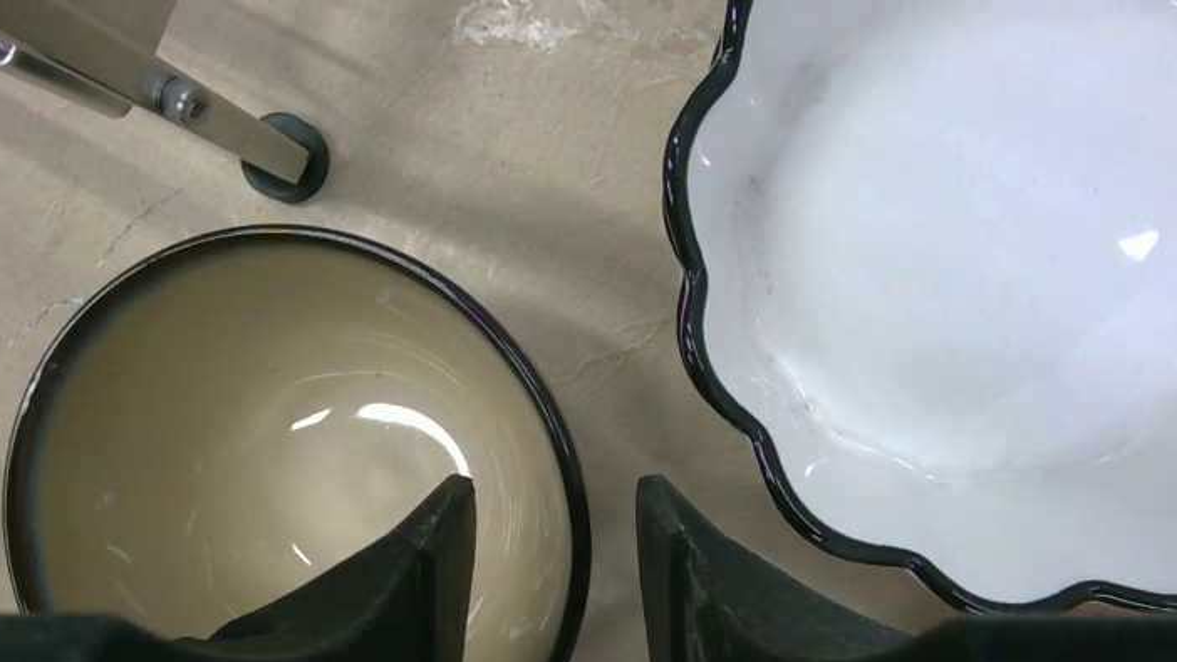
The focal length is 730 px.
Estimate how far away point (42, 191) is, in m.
0.216
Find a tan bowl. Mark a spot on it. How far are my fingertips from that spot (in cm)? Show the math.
Where the fingertips would meet: at (555, 489), depth ≈ 15.0 cm
Tan bowl: at (280, 377), depth ≈ 17.2 cm
Forward = object depth − fingertip depth = 17.2 − 15.0 = 2.2 cm
Right of the fingertips ≈ -6.5 cm
Down from the fingertips ≈ -2.4 cm
Distance = √(forward² + right² + down²) = √(2.2² + (-6.5)² + (-2.4)²) = 7.3 cm
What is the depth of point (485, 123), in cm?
19.7
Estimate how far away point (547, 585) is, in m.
0.153
